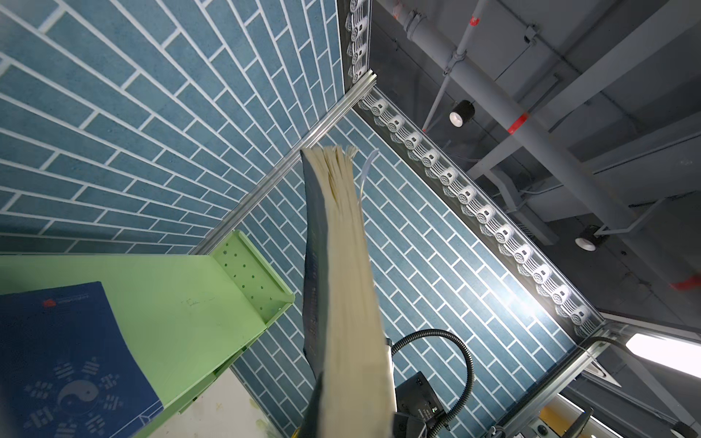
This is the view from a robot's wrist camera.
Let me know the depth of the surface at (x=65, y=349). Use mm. 185 mm
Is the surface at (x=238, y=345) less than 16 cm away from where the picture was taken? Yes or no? no
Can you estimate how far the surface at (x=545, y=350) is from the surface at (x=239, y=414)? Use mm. 916 mm
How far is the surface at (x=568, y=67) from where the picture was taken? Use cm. 198.9 cm
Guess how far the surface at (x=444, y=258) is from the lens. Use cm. 77.7 cm
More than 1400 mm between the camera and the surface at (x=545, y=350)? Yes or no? no
